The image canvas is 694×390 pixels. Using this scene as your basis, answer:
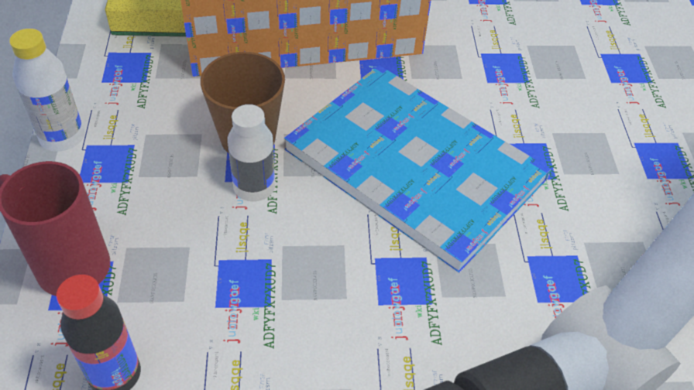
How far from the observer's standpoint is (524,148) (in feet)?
2.75

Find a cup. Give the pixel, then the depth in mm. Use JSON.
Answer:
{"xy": [242, 88], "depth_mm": 818}

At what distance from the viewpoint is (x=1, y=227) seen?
167.5 centimetres

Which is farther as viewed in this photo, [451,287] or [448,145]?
[448,145]

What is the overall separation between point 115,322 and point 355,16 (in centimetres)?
45.6

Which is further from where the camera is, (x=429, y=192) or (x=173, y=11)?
(x=173, y=11)

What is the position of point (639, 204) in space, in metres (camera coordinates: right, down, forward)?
(0.307, 0.010, 0.795)

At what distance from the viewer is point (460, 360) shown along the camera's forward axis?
674mm

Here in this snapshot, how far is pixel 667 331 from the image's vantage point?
0.58m

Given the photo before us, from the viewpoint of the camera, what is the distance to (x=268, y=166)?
0.75 meters

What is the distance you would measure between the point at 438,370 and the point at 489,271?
12.0 centimetres

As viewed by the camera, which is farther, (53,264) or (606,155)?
(606,155)

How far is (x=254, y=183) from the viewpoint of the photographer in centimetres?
75.5

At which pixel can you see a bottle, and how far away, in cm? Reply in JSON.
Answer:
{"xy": [97, 335], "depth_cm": 56.6}

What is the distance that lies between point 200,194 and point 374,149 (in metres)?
0.19

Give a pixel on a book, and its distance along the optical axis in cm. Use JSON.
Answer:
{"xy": [418, 165], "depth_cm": 79.2}

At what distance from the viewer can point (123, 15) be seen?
906 mm

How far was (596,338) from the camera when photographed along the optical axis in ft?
1.97

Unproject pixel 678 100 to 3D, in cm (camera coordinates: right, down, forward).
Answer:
(39.3, -11.3, 89.7)

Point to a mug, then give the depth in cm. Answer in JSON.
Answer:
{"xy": [60, 235], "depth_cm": 63.0}

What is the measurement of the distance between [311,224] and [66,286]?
0.891ft
